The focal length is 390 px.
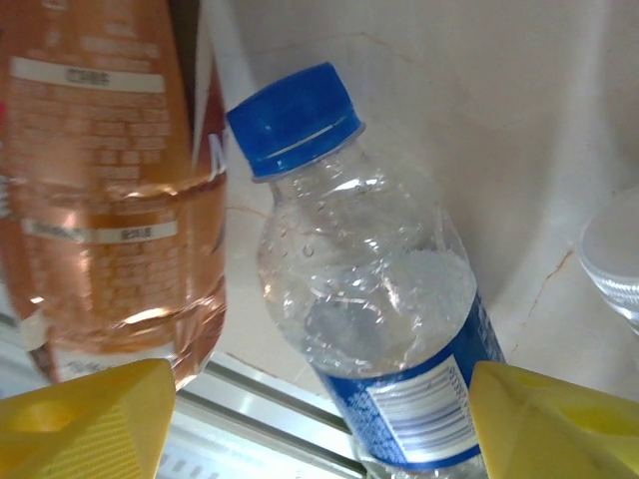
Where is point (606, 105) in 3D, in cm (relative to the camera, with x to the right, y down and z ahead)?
(8.2, -3.8, 11.1)

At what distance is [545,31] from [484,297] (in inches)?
3.61

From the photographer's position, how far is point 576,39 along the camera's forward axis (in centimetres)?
10.3

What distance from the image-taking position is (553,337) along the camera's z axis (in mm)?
158

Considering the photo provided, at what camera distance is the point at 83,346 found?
9.2cm

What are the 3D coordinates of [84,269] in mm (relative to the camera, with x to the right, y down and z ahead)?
(-51, 7, 85)

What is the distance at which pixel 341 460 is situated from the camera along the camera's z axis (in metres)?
0.22

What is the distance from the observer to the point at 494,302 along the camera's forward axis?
0.15m

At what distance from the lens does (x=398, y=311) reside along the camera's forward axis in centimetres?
9.6

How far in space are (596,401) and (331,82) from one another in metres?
0.09

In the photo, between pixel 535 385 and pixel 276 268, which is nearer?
pixel 535 385

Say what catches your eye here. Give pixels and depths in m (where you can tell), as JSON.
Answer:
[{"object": "brown bottle", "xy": [111, 201], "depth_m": 0.080}, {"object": "clear blue-capped bottle", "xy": [369, 289]}]

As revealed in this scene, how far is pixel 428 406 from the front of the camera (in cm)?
10.2

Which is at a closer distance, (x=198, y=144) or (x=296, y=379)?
(x=198, y=144)

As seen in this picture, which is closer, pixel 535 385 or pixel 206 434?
pixel 535 385

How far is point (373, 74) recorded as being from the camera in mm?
112

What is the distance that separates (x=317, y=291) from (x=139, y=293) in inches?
1.64

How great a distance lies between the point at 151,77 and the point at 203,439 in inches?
8.16
